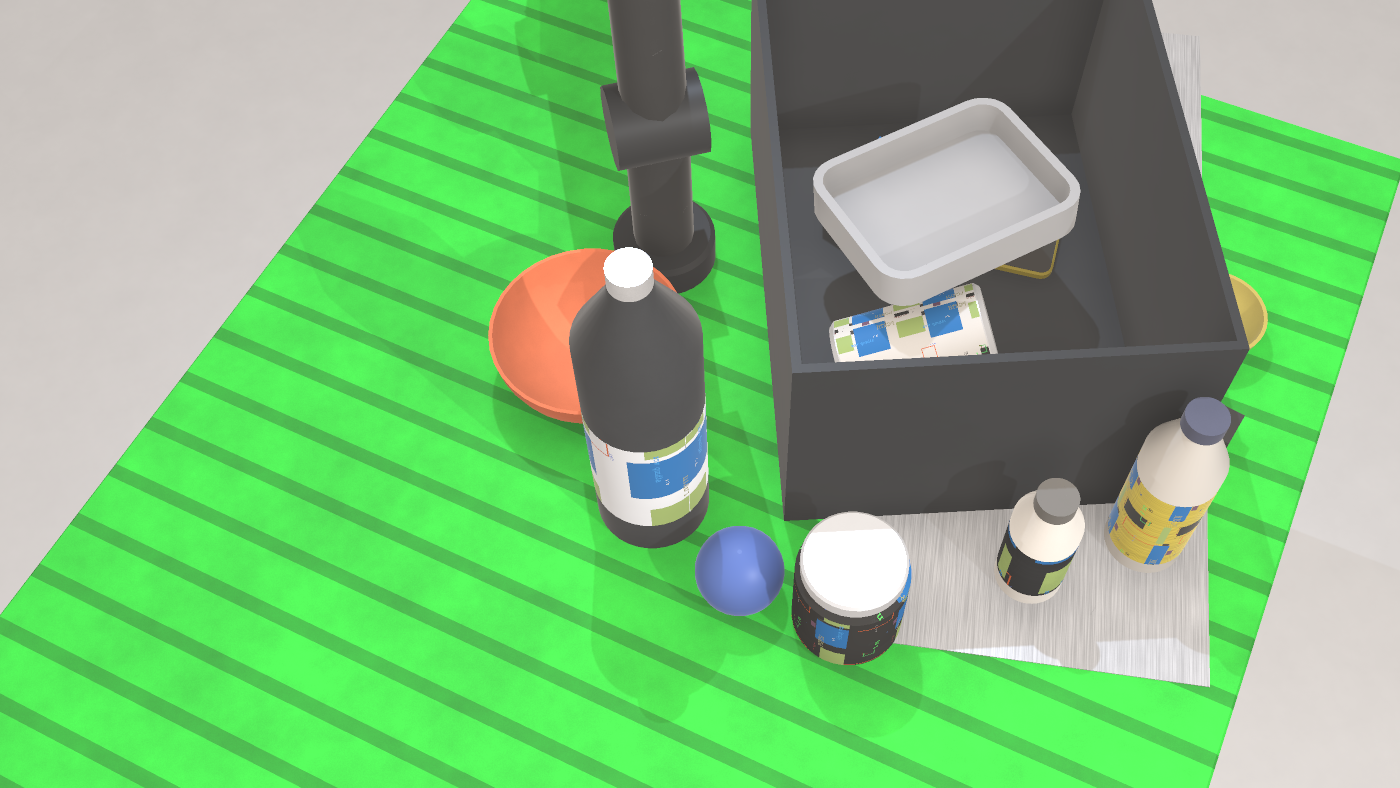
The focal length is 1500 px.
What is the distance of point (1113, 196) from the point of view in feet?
4.097

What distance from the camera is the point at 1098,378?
1.004m

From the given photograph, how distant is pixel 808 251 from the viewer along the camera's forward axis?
1.296 meters

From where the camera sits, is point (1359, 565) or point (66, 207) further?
point (66, 207)

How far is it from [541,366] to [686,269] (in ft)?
0.478

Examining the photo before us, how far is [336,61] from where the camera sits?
7.726 feet

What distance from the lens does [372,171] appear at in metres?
1.358

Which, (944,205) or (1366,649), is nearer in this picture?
(944,205)

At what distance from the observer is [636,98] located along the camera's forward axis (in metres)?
1.102

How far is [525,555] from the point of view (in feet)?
3.803

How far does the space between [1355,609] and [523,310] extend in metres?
1.182

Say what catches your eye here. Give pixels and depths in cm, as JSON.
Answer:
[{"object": "bottle", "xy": [643, 403], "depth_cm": 97.0}]

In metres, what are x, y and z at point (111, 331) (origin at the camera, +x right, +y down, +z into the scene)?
(-0.826, -0.088, 2.103)

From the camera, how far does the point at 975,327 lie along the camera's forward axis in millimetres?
1146

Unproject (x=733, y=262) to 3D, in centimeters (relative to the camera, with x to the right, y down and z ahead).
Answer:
(2.9, -11.4, 129.7)

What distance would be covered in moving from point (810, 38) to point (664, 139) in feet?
0.717

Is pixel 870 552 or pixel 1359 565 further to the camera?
pixel 1359 565

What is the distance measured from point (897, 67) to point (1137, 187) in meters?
0.244
